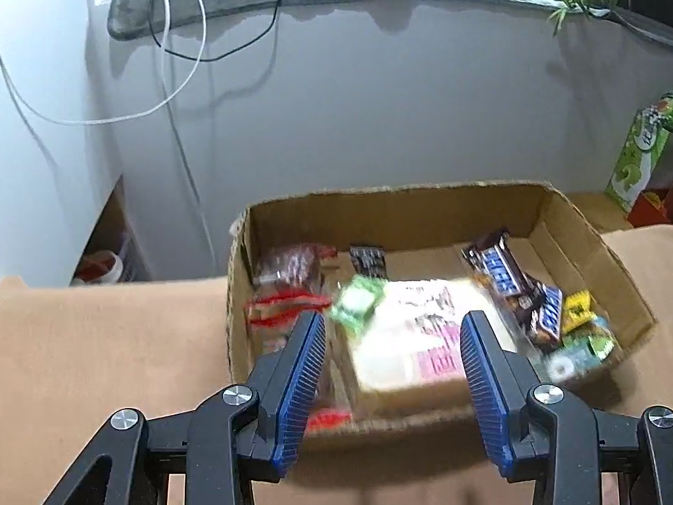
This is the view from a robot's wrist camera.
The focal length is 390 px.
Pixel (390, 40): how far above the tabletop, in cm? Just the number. 7.6
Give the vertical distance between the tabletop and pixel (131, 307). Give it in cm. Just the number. 0.0
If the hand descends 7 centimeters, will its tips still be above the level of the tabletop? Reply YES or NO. YES.
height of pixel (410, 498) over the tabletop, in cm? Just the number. 0.0
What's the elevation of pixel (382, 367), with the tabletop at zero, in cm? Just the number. 4.2
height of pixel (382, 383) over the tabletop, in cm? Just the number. 4.2
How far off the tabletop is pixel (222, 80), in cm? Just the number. 1.6
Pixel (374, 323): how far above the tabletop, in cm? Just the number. 4.0
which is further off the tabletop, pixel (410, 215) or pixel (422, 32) pixel (422, 32)
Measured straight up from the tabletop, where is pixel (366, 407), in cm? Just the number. 3.5
